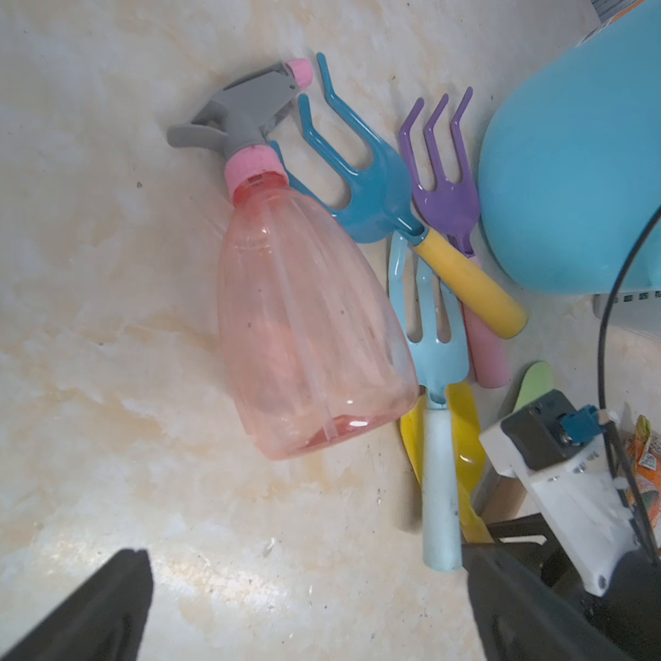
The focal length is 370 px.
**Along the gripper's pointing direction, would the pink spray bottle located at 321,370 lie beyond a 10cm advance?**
no

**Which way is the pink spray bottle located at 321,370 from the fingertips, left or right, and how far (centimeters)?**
0.9cm to the right or so.

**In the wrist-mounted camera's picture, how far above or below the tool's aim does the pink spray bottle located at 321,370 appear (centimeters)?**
Roughly 1.6cm up.

